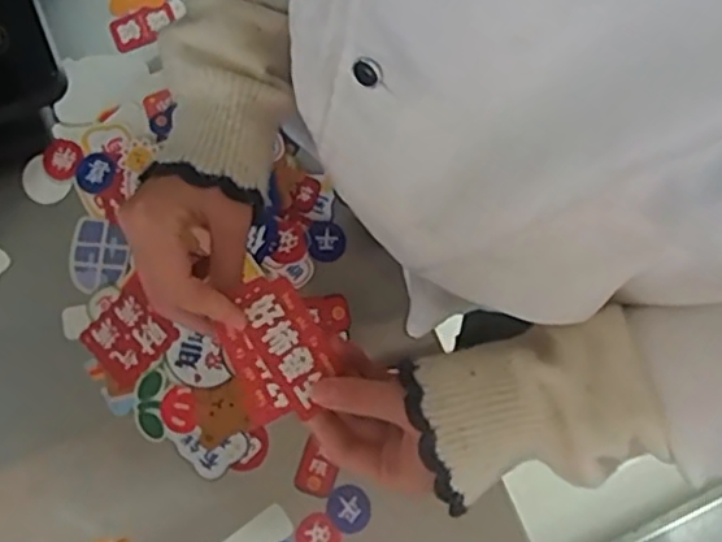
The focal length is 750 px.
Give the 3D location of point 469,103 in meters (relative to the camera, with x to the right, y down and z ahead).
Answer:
(0.042, -0.066, 0.285)

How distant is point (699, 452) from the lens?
0.35 m

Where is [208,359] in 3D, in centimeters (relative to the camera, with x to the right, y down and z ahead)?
(-10.4, 5.7, 51.1)

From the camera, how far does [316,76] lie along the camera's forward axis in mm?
344

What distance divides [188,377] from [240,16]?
0.834ft

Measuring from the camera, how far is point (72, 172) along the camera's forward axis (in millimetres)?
522

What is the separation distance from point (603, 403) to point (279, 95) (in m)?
0.21

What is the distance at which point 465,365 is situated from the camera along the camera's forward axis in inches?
14.75

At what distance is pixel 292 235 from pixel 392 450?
0.18 m

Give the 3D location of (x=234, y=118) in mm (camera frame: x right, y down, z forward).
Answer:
(-65, -78, 368)

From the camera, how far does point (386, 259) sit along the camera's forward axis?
0.53 meters

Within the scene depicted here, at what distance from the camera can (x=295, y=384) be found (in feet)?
1.31

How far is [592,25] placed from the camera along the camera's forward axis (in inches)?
8.69

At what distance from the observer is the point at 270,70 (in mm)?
377

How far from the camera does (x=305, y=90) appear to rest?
35.2cm
